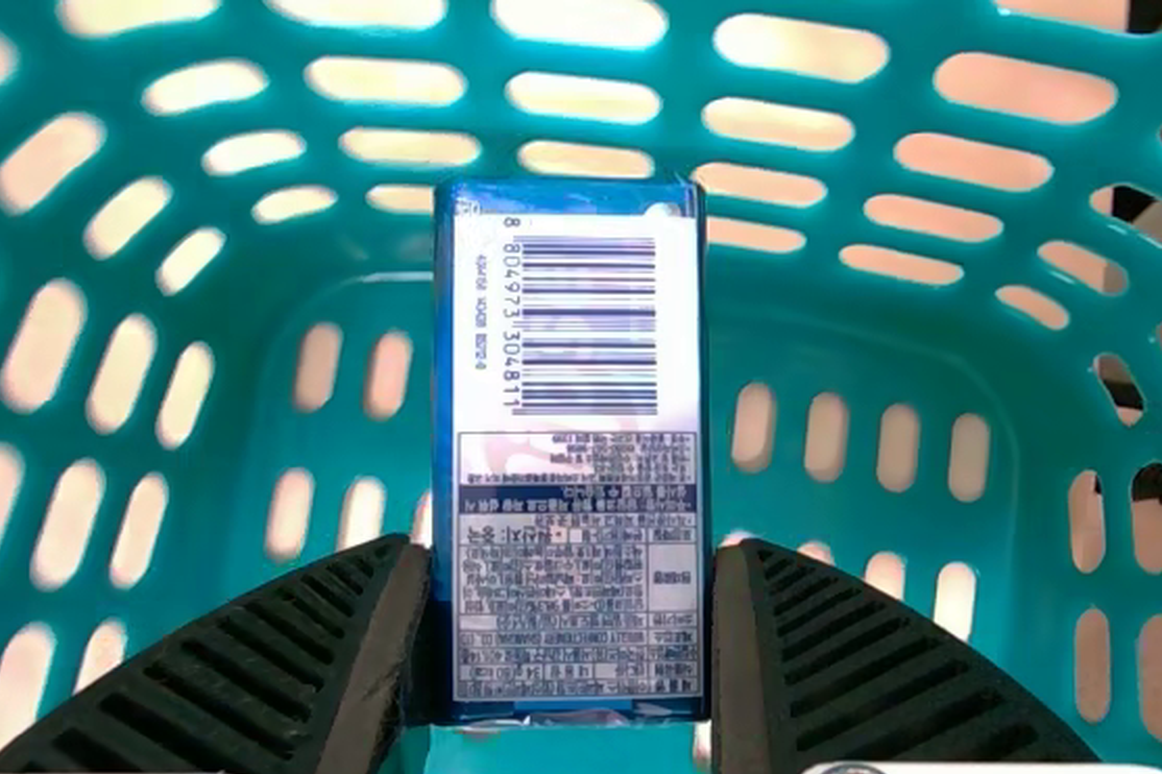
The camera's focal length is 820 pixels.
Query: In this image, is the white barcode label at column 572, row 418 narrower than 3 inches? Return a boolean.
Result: true
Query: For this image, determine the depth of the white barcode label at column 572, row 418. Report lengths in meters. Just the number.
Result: 0.117
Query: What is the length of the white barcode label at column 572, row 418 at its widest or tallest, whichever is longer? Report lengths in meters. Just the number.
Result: 0.069
